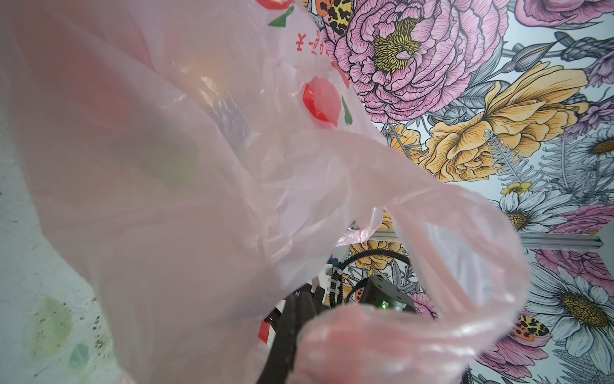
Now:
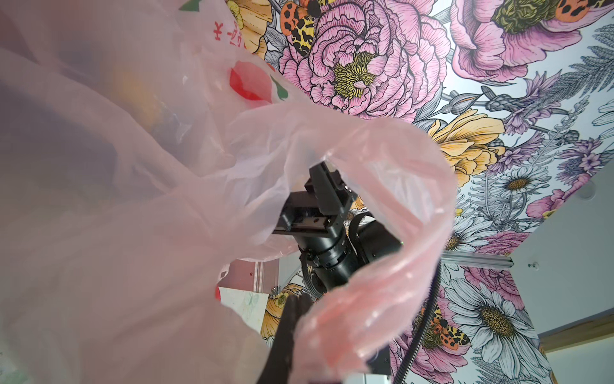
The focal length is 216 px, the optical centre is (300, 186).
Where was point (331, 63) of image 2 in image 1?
[371, 37]
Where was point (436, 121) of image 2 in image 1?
[496, 83]
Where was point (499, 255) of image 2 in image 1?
[582, 234]
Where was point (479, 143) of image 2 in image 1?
[553, 102]
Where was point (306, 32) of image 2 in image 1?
[343, 9]
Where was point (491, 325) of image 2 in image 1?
[576, 314]
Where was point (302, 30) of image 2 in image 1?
[339, 7]
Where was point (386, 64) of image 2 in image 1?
[433, 27]
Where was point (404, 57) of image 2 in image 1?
[455, 15]
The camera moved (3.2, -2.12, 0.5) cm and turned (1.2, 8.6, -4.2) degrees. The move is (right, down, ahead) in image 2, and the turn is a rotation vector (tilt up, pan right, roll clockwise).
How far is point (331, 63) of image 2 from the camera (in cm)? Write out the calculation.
Same point in image 1: (371, 37)
Lens distortion: small, but non-square pixels can throw off triangulation
Depth by eye ≈ 46.9 cm
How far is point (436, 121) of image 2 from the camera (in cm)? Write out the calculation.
Same point in image 1: (496, 83)
Lens distortion: small, but non-square pixels can throw off triangulation
Depth by eye ≈ 53.4 cm
